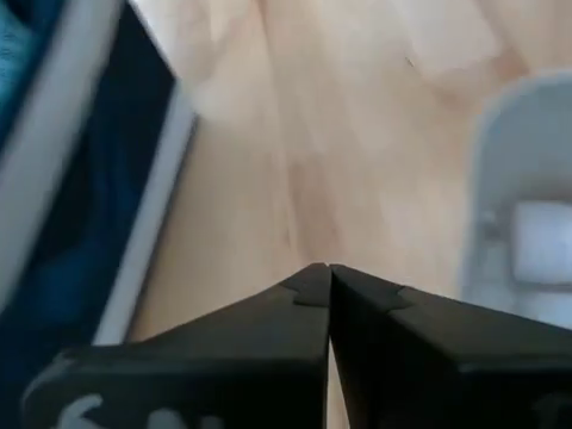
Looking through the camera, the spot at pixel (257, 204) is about 23 centimeters away.
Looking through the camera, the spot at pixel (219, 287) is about 22 centimeters away.
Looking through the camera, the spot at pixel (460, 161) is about 18 centimeters away.
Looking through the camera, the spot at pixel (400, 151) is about 20 centimeters away.
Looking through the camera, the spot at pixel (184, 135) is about 27 centimeters away.
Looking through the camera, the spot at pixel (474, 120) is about 19 centimeters away.
